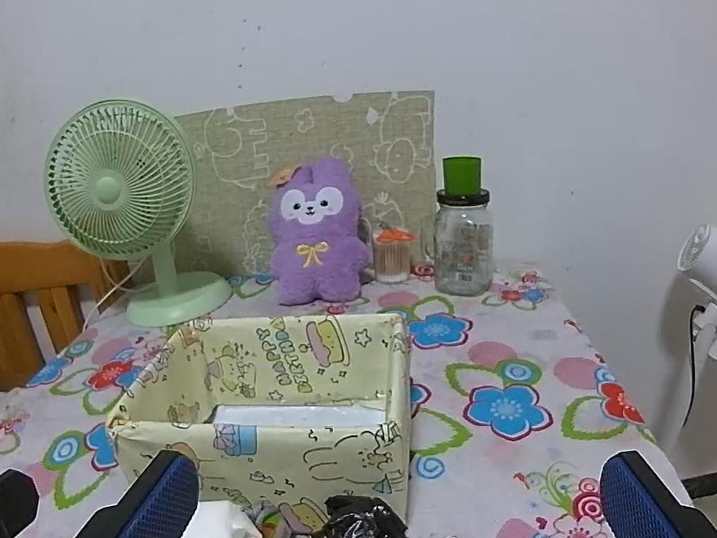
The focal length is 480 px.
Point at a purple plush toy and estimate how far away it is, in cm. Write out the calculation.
Location: (314, 213)
Opposite edges: (274, 241), (357, 225)
Span in the image = √((357 - 274)² + (241 - 225)²) = 85 px
Real span ≈ 12.2 cm
Distance = focal length × real span / span in the image = 480 × 12.2 / 85 = 68.9 cm
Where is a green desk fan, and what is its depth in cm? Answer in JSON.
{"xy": [118, 175], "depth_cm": 50.6}
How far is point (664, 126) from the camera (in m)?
0.70
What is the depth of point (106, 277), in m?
0.76
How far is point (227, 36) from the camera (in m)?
0.64
